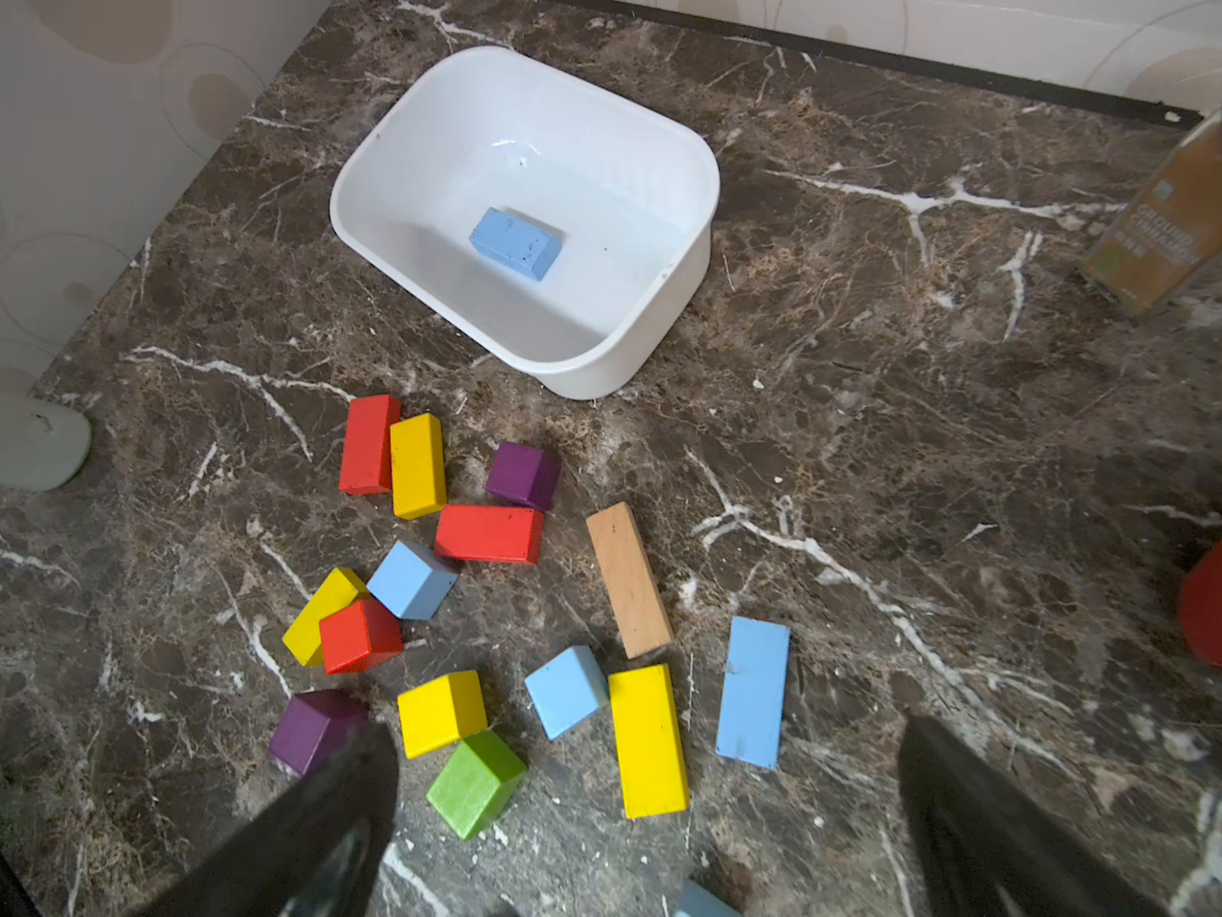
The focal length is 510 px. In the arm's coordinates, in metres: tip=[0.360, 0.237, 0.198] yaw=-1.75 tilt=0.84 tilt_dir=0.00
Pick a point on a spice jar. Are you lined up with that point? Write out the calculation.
Spice jar: at (1217, 183)
Where the gripper would land if lowered straight down: (719, 692)
Gap right in the picture ≈ 0.222 m
Gap up in the picture ≈ 0.190 m
Picture right, in the arm's axes = (cos(yaw), sin(yaw)) = (cos(-1.75), sin(-1.75)) = (-0.178, -0.984)
Picture up, in the arm's axes = (-sin(yaw), cos(yaw)) = (0.984, -0.178)
Move = gap right × picture right + gap up × picture up = 0.222 × (-0.178, -0.984) + 0.190 × (0.984, -0.178) = (0.147, -0.252) m
Goal = tip + move = (0.360, 0.237) + (0.147, -0.252) = (0.507, -0.015) m
Length of the move = √(0.147² + (-0.252)²) = 0.292 m
Lined up (within 0.02 m)? 0.292 ≥ 0.02, so no
